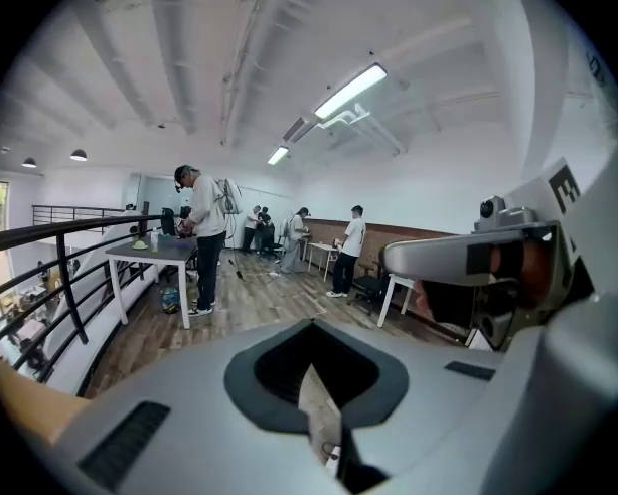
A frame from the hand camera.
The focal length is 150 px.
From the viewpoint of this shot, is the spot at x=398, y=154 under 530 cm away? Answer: yep
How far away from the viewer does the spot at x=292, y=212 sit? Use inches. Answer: 212.4
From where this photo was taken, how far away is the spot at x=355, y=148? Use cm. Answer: 308.8
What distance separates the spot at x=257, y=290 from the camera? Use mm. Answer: 2372
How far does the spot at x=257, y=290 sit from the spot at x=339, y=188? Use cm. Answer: 295.1
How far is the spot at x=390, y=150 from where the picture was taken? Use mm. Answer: 2226
